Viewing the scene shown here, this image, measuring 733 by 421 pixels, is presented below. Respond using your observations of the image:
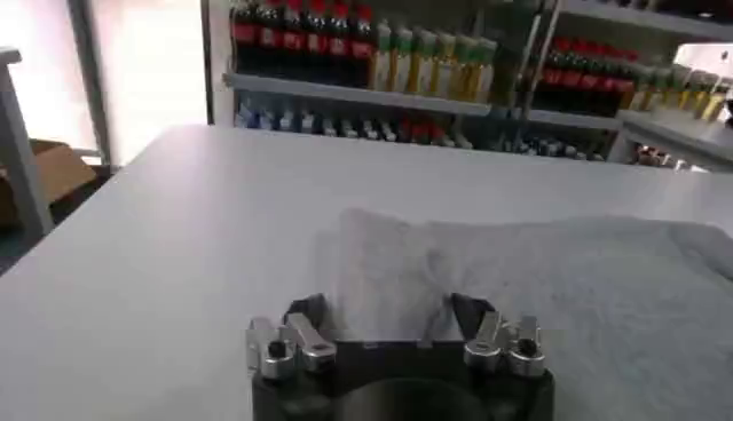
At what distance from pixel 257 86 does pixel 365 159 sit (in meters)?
0.845

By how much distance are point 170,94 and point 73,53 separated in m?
0.400

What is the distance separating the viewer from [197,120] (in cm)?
180.5

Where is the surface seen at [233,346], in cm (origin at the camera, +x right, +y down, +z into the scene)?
(-7.0, 6.8, 19.7)

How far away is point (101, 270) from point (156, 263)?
30 millimetres

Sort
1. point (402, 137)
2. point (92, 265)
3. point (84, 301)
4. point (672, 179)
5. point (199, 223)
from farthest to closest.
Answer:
point (402, 137), point (672, 179), point (199, 223), point (92, 265), point (84, 301)

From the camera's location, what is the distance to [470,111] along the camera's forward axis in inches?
51.66

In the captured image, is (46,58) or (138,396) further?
(46,58)

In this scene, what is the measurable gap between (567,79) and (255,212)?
1.373 metres

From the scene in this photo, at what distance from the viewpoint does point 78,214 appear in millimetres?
279

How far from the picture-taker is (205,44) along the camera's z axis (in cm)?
102.3

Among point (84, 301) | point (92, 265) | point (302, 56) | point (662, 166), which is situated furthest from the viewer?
point (662, 166)

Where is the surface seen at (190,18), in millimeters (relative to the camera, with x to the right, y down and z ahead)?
(-756, -839, 1601)

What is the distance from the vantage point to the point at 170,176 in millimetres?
355

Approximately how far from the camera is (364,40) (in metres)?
1.178

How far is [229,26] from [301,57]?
0.238 metres

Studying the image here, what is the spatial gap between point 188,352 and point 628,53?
1.712 meters

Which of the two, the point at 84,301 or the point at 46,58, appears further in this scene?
the point at 46,58

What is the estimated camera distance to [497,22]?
4.894 ft

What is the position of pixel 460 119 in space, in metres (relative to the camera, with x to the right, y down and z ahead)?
(0.372, -0.382, 1.507)

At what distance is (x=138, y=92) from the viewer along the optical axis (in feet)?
5.625

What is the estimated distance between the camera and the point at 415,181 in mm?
430

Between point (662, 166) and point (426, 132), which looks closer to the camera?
point (426, 132)
